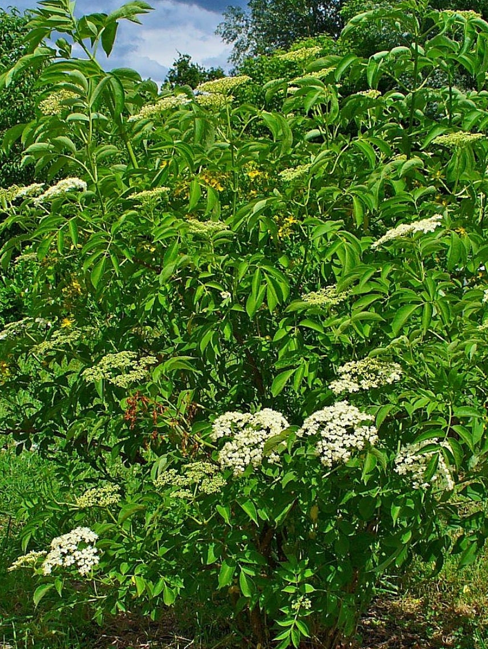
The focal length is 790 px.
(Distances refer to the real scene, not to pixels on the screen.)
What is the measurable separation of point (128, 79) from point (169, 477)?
106 centimetres

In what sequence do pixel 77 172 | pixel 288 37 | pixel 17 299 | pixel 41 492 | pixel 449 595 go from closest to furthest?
pixel 77 172 < pixel 449 595 < pixel 41 492 < pixel 17 299 < pixel 288 37

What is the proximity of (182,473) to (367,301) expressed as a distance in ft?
2.21

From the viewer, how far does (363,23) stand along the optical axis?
7.53 feet

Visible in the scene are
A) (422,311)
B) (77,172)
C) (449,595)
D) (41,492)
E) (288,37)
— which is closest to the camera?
(422,311)

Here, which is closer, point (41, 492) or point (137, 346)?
point (137, 346)

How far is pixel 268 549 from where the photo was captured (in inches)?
93.8

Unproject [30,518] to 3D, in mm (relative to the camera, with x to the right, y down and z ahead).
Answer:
(-623, 567, 2325)

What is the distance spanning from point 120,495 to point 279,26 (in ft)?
84.1

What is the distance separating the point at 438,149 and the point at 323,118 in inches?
17.1

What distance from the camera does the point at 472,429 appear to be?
72.5 inches

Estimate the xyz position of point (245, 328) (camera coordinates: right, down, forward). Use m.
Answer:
(0.01, 0.01, 2.23)

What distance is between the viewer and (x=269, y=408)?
7.56 feet

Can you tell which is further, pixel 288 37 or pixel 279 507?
pixel 288 37

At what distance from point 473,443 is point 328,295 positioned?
0.50 meters

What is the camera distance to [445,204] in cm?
230

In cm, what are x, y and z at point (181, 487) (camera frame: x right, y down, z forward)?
(-17, 44, 213)

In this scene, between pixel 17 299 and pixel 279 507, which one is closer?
pixel 279 507

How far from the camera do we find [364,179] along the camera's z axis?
2.23 m

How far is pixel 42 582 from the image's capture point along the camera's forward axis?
9.80 feet

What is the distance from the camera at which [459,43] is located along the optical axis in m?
2.19

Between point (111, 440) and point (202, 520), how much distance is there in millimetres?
1094

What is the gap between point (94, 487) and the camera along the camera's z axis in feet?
7.62
